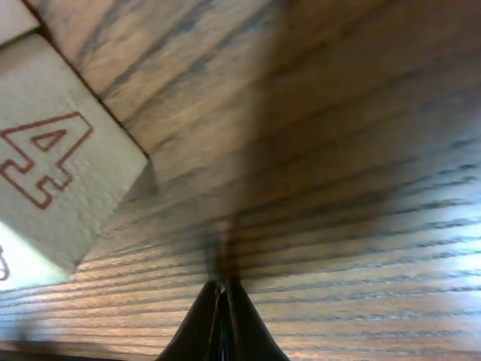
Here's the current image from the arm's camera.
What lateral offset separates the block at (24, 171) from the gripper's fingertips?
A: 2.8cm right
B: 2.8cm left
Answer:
B
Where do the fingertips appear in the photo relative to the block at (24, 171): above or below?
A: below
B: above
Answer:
A
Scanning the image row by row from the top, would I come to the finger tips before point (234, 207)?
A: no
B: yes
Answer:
A
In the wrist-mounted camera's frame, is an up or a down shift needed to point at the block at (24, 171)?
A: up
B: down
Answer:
A
